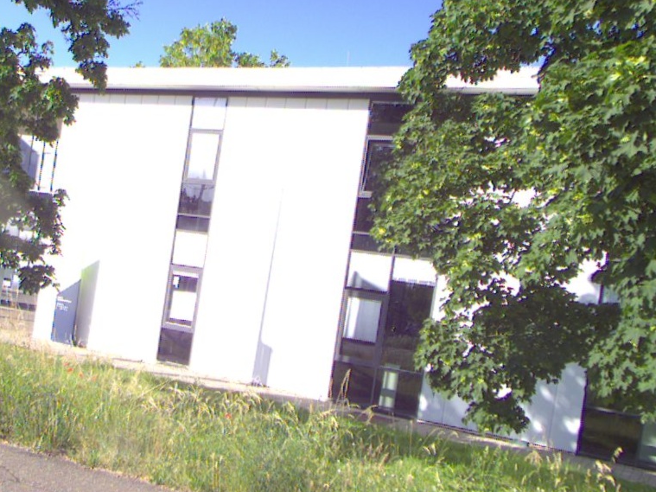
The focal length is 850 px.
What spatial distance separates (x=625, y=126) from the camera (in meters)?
5.52

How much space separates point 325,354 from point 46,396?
14915 millimetres

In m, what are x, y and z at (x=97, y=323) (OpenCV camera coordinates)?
(-7.07, 2.27, 25.25)

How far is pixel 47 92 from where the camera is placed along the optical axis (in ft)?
39.9

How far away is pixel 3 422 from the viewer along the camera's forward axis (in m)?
7.38

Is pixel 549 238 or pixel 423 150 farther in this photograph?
pixel 423 150

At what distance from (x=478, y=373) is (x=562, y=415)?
39.1ft

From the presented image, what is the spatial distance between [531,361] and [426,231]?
1.86 metres

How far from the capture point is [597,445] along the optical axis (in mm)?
19966

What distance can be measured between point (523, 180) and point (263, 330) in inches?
556

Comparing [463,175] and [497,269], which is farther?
[463,175]

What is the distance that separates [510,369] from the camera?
30.3 feet

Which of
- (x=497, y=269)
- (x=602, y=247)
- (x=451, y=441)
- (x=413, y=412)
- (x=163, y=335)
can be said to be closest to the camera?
(x=602, y=247)

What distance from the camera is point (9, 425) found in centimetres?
747

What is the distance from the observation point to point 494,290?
909 centimetres

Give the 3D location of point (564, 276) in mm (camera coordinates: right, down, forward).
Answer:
(2265, 307, 8904)

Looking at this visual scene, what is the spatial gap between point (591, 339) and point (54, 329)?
64.2 feet

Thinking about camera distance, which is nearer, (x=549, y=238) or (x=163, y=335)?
(x=549, y=238)

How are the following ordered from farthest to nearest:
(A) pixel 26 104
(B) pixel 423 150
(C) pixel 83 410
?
(A) pixel 26 104
(B) pixel 423 150
(C) pixel 83 410

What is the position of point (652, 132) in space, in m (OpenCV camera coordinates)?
(1.85, -0.62, 5.45)

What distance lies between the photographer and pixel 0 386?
804 cm

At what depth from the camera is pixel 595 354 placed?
928 centimetres

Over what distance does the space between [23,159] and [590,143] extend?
1290 centimetres
